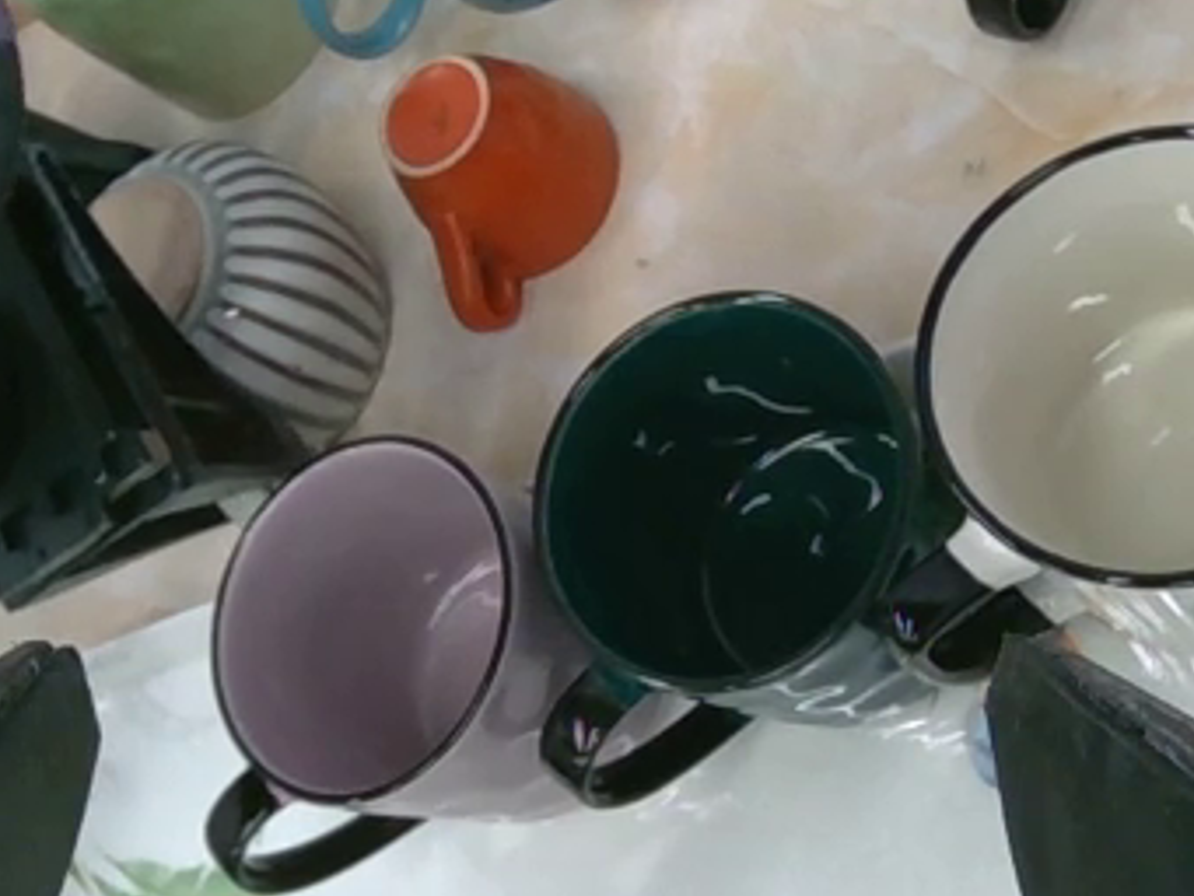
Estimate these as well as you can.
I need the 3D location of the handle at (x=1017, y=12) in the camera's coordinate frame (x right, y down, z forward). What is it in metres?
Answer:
(0.111, -0.113, 0.381)
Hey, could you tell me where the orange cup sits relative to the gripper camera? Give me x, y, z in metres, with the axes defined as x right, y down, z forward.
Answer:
(-0.023, -0.090, 0.432)
